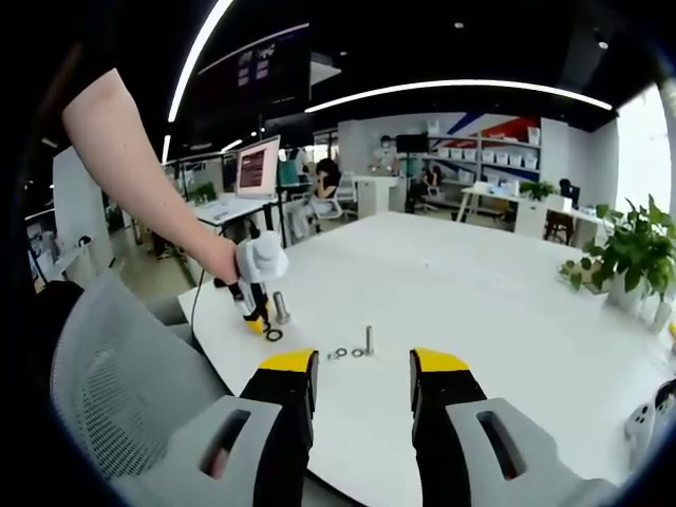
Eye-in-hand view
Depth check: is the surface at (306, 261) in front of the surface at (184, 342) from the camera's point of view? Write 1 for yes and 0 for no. 0
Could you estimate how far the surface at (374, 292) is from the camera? 0.520m.
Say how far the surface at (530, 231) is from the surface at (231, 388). 3.153m.
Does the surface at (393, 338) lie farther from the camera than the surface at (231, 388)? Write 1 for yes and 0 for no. 1
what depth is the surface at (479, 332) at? 0.361m.
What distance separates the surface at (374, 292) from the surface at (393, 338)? 0.159m.
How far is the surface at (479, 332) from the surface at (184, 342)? 0.556m.
